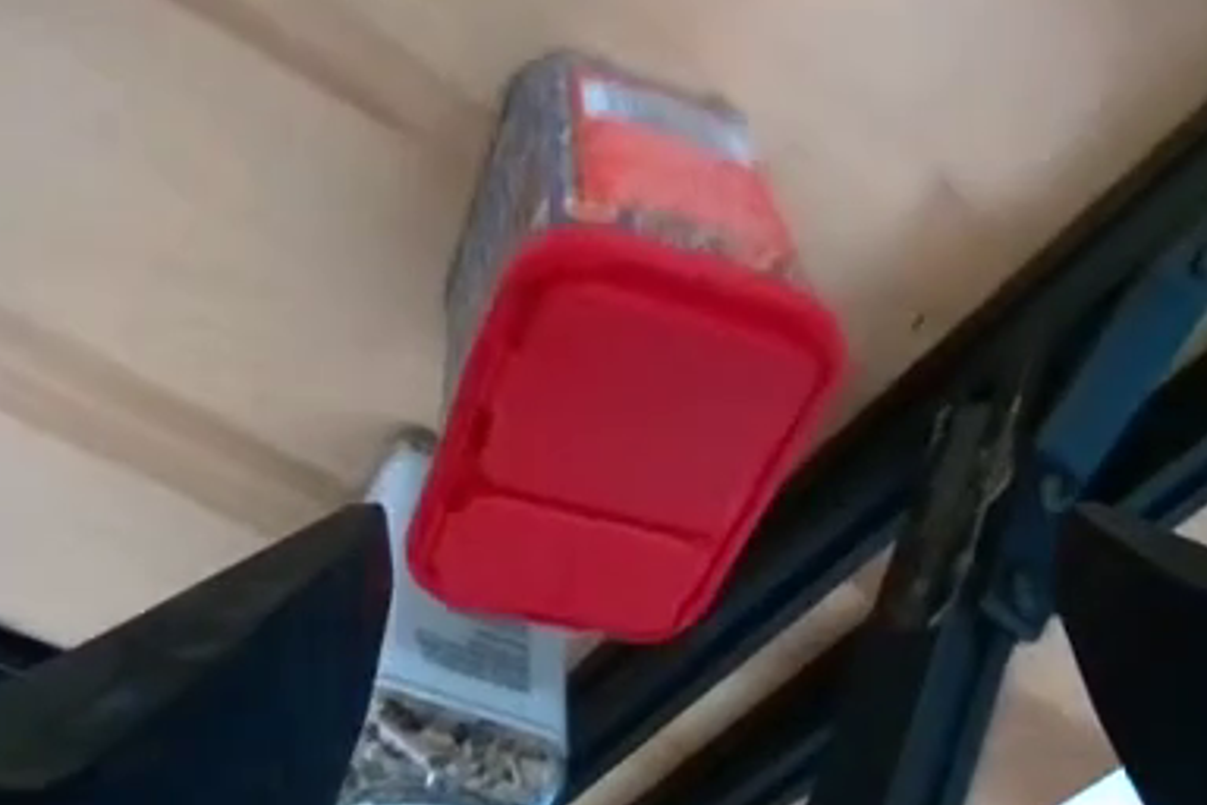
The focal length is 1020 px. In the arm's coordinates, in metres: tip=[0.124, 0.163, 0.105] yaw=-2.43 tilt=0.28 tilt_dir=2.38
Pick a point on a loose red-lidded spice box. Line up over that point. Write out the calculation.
Loose red-lidded spice box: pixel (620, 441)
Going straight down, the gripper lands at: (714, 352)
Offset right in the picture ≈ -0.013 m
Offset up in the picture ≈ -0.015 m
Picture right, in the arm's axes = (cos(yaw), sin(yaw)) = (cos(-2.43), sin(-2.43)) = (-0.757, -0.653)
Picture up, in the arm's axes = (-sin(yaw), cos(yaw)) = (0.653, -0.757)
Move = offset right × picture right + offset up × picture up = -0.013 × (-0.757, -0.653) + (-0.015) × (0.653, -0.757) = (0.000, 0.020) m
Goal = tip + move = (0.124, 0.163) + (0.000, 0.020) = (0.124, 0.183) m
Length of the move = √(0.000² + 0.020²) = 0.02000 m
Lined up already (within 0.02 m)? 0.02000 ≥ 0.02, so no
